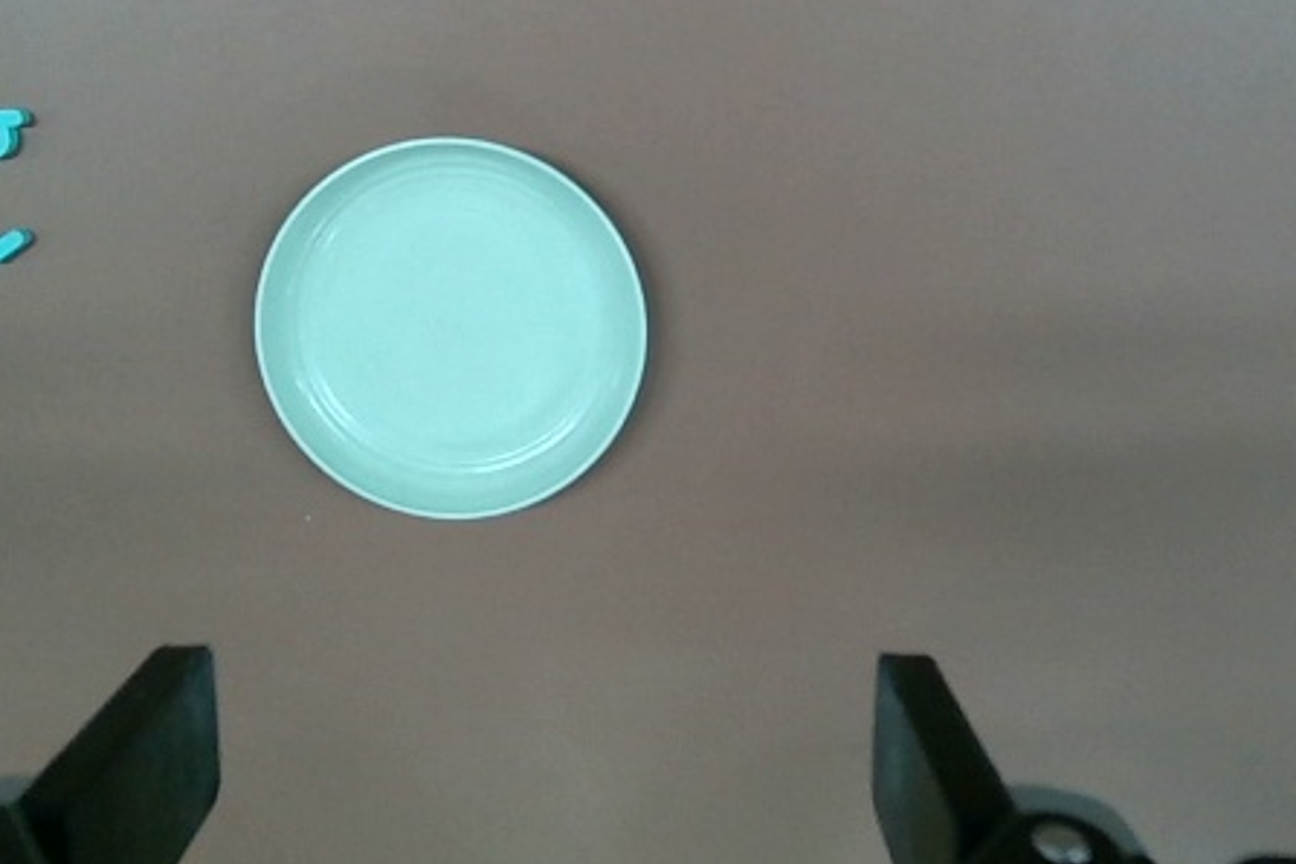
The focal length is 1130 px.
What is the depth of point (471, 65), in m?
0.570
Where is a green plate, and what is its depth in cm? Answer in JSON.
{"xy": [450, 326], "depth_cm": 59.0}
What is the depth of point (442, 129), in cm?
57.6
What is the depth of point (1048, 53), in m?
0.568
